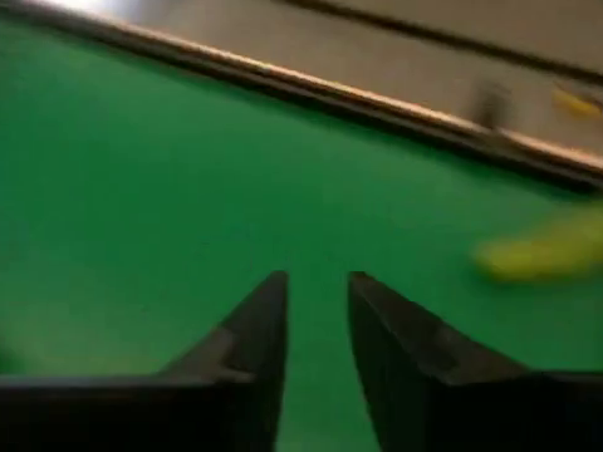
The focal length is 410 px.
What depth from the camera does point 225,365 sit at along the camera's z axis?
0.197 ft

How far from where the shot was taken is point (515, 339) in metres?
0.325

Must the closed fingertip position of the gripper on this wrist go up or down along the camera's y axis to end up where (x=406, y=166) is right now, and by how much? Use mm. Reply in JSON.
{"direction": "up", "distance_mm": 76}

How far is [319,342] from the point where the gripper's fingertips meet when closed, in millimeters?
231

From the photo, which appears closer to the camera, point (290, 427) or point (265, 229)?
point (290, 427)

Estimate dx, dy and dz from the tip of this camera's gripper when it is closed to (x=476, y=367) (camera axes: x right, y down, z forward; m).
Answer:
(0.018, 0.002, -0.049)

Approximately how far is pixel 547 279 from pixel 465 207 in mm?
88

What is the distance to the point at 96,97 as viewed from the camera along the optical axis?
44.2 centimetres

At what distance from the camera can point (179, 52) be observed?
45.6 cm

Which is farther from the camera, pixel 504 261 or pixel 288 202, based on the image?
pixel 288 202

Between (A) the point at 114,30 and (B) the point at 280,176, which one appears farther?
(A) the point at 114,30

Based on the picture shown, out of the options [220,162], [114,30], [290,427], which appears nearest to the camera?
[290,427]

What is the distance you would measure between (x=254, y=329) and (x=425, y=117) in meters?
0.379

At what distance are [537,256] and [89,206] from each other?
397 millimetres

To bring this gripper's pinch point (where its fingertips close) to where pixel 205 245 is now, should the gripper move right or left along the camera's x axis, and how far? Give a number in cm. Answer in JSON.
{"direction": "left", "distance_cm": 9.5}

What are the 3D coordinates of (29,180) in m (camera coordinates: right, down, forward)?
(-0.278, -0.047, 0.404)

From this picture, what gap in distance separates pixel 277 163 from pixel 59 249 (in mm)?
219

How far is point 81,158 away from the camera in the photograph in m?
0.411

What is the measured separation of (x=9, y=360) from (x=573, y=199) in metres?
0.513

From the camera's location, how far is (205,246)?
1.200 ft

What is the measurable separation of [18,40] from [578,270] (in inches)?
25.65

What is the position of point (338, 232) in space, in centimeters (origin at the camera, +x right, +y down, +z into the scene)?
(3.3, 0.6, 36.9)

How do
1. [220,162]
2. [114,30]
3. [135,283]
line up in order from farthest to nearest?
[114,30] > [220,162] > [135,283]

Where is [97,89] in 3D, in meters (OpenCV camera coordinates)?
(-0.229, -0.153, 0.446)

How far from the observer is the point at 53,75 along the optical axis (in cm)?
46.0

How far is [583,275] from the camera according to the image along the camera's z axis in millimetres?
344

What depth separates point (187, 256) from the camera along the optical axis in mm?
363
